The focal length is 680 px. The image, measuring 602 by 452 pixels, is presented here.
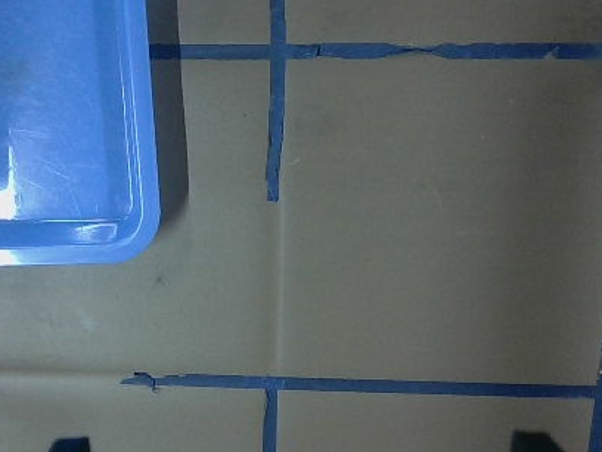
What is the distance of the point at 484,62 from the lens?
452 mm

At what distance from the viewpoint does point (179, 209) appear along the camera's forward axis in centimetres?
47.6

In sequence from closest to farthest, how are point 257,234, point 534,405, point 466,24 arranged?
point 466,24 → point 257,234 → point 534,405

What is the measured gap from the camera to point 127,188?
1.543 feet

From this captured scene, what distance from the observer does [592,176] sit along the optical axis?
472mm

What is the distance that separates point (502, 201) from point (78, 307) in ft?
1.019

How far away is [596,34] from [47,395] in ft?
1.519

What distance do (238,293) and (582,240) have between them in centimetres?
24.1

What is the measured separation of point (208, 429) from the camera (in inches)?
20.44

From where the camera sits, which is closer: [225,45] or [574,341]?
[225,45]

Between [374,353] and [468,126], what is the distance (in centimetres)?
17.5

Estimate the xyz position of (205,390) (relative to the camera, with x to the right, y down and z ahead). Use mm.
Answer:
(-71, 123, 511)

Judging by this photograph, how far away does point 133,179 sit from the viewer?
0.462 metres

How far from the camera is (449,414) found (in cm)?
51.6

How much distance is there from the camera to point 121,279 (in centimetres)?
48.9

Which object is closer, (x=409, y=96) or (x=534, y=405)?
(x=409, y=96)

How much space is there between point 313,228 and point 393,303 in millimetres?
79

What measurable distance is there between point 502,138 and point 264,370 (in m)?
0.234

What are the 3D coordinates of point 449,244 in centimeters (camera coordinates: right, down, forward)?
(10.3, 1.3, 48.4)

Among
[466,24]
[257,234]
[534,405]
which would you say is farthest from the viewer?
[534,405]

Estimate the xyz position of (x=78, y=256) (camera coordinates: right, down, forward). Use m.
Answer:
(-0.149, 0.020, 0.449)

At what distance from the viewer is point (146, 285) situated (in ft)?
1.609

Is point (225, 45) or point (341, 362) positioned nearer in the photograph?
point (225, 45)
